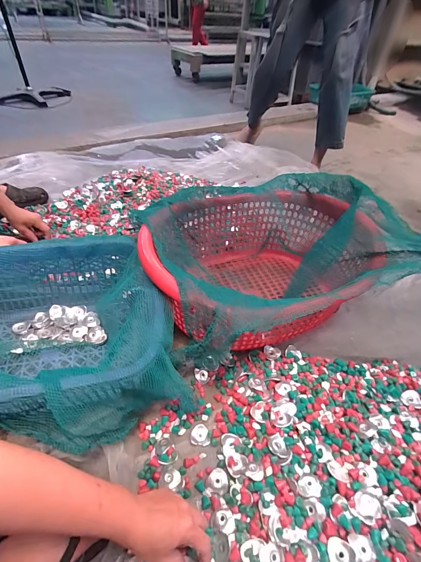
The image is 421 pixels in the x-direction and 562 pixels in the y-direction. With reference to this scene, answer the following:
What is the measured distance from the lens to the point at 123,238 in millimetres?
653

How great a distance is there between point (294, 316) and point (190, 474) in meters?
0.311

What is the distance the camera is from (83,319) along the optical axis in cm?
65.1

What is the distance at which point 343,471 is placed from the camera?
1.475ft

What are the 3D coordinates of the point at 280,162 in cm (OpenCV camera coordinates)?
(30.7, -52.1, 128.3)

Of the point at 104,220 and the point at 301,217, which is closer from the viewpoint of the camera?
the point at 301,217

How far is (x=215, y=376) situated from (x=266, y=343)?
0.440ft

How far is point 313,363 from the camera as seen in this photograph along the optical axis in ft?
2.064

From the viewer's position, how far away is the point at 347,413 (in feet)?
1.731

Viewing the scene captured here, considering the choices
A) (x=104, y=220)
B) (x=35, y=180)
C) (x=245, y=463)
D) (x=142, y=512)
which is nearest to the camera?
(x=142, y=512)

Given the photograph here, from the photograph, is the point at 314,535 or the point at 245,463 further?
the point at 245,463

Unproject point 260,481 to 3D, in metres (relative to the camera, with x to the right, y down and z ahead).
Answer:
(0.078, 0.312, 0.457)

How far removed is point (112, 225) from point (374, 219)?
73.4cm

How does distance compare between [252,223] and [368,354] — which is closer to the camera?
[368,354]

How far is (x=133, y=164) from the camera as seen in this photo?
122.9cm

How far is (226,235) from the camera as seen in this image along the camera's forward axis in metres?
0.870

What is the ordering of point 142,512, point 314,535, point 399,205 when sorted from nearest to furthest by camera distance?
point 142,512 < point 314,535 < point 399,205

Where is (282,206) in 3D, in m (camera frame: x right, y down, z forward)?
(0.197, -0.203, 0.805)

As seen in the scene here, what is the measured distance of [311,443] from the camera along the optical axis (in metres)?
0.487

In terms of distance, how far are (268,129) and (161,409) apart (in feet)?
7.017

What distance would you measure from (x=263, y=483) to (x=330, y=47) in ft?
4.782

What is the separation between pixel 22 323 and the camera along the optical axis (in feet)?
2.121

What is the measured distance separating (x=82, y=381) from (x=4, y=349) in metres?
0.302
